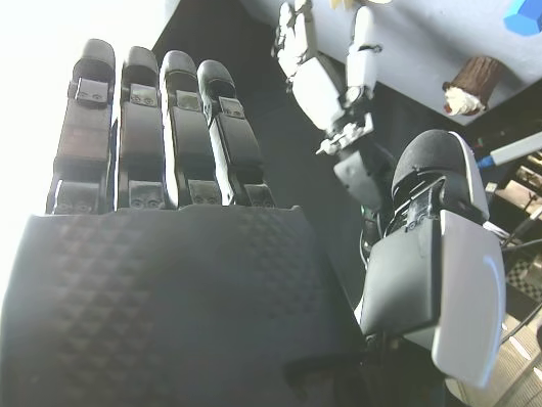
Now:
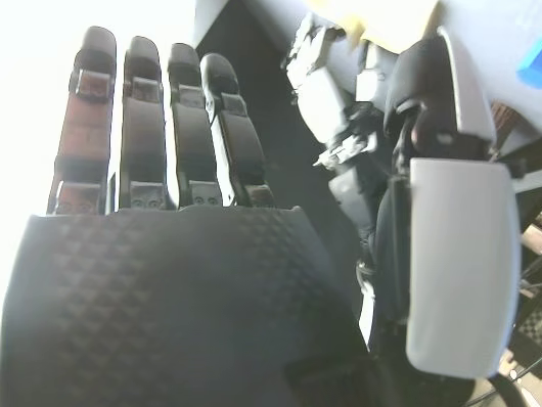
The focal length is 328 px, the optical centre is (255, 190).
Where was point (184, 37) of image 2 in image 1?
[157, 9]
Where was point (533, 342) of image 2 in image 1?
[518, 290]
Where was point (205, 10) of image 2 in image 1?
out of view
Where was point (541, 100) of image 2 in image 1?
[527, 48]
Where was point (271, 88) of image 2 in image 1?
[250, 58]
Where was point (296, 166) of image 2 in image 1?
[282, 136]
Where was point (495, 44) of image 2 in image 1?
out of view
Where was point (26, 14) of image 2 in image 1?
out of view
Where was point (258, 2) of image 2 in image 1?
out of view
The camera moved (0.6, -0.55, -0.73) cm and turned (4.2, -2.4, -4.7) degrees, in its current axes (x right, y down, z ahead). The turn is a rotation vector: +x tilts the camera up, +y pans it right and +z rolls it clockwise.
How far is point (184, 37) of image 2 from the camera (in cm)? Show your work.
Match in image 1: (157, 9)
Lens distortion: small
With the camera's turn undone = (157, 9) rotated by (-4.2, 2.4, 4.7) degrees = (189, 34)
Shift in x = 189 - 184 = 5 px, too small to triangulate
Depth ~ 57.7 cm
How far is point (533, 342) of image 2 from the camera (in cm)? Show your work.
Match in image 1: (518, 290)
Lens distortion: too large to triangulate
Depth ~ 210.4 cm
